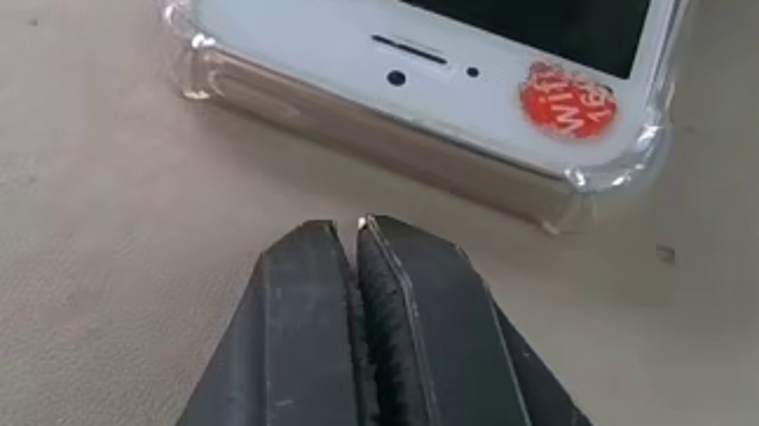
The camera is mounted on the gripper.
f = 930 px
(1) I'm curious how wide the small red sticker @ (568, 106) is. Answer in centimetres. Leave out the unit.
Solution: 1.1
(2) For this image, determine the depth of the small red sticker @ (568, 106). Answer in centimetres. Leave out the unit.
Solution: 10.8
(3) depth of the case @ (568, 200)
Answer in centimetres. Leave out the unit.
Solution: 10.5
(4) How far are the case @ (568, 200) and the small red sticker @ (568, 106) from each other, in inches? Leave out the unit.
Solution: 0.5
